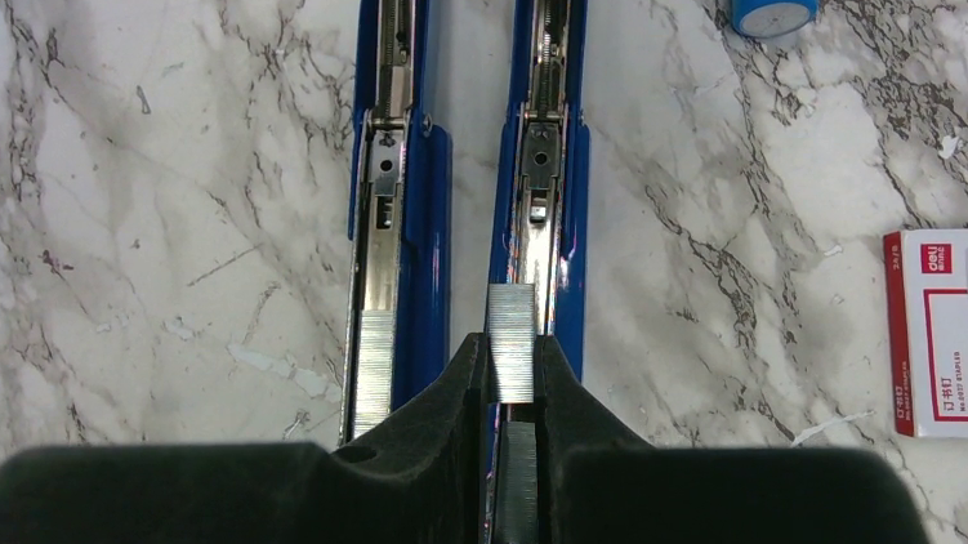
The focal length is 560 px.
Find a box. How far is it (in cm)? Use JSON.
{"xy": [958, 297], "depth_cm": 18.2}
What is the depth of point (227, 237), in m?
0.209
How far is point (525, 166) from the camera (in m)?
0.180
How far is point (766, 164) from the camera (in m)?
0.201
